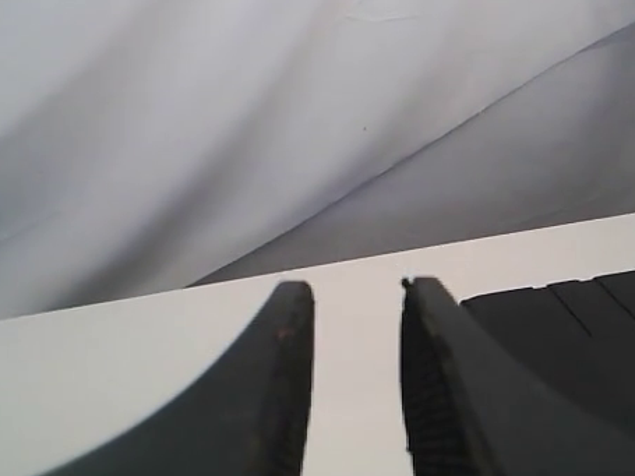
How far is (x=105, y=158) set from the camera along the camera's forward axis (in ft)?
3.023

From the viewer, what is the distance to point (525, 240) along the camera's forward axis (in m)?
0.735

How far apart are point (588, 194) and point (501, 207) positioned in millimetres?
143

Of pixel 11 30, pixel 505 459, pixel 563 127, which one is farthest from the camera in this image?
pixel 563 127

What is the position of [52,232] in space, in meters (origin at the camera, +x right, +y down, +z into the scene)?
(-0.356, -0.009, 0.953)

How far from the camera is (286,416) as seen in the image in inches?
3.62

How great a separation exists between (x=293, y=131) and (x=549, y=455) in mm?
902

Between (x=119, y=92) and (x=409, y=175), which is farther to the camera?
(x=409, y=175)

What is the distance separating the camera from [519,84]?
0.977 m

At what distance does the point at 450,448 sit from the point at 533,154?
1.004m

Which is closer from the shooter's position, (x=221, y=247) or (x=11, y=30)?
(x=11, y=30)

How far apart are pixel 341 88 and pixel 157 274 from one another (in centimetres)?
37.4

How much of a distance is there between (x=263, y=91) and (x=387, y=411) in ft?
1.742

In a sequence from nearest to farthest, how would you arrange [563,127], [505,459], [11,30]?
[505,459]
[11,30]
[563,127]

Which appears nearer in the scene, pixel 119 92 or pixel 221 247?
pixel 119 92

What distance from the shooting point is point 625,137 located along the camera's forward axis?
103.0 centimetres

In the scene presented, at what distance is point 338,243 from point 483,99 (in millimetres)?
302

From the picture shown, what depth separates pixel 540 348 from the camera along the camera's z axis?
46.6 centimetres

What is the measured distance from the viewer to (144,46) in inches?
34.47

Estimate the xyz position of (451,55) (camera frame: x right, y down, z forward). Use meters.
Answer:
(0.189, -0.258, 0.944)

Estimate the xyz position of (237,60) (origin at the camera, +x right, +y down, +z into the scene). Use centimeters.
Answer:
(-10.6, -23.5, 90.0)

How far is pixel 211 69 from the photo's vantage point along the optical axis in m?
0.899

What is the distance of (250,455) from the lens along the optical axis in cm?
6.6
